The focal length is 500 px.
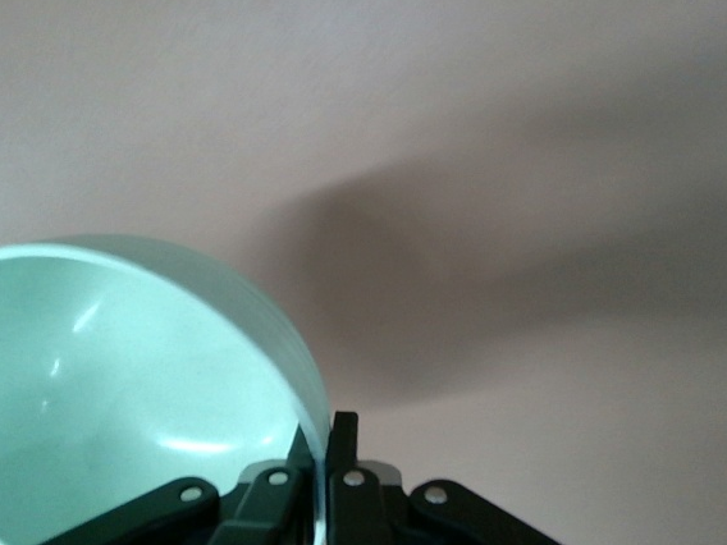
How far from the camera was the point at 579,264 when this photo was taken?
0.24 m

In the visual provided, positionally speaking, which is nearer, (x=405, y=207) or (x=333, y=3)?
(x=333, y=3)

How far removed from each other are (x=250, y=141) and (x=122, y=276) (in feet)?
0.38

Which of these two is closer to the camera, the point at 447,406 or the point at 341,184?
the point at 341,184

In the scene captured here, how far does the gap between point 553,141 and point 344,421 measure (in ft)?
0.52

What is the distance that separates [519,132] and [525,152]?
0.033 feet

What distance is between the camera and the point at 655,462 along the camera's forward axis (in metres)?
0.28

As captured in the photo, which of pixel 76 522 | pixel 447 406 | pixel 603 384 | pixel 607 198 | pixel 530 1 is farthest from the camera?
pixel 447 406

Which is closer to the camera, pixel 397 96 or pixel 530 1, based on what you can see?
pixel 530 1

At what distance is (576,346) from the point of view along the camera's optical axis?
10.29 inches

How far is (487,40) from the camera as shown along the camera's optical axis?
0.21 meters

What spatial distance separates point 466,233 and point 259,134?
11.7 cm

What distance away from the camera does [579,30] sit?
0.21m

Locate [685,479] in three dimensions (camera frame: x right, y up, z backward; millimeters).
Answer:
(181, -116, -279)

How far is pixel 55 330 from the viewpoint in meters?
0.16

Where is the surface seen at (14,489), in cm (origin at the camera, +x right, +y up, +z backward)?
(-11.0, -6.9, -15.7)

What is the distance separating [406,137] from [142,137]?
0.14 meters

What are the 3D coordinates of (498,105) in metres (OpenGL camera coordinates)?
(0.062, 0.077, -0.224)

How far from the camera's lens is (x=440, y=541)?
103 millimetres

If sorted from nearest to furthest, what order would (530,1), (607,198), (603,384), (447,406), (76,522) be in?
(76,522), (530,1), (607,198), (603,384), (447,406)

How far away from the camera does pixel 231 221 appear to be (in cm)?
27.5

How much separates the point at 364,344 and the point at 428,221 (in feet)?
0.27

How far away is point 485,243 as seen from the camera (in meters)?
0.25
